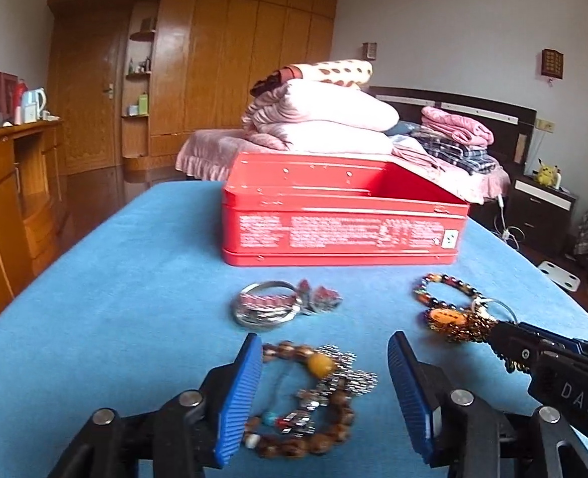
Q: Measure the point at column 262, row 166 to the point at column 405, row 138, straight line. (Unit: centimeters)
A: 150.5
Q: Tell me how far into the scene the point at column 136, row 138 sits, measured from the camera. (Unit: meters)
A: 3.072
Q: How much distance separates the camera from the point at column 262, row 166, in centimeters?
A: 45.6
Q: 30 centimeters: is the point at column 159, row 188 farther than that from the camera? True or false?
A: True
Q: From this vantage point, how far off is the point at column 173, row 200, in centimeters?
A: 44.0
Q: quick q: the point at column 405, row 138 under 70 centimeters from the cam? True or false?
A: False
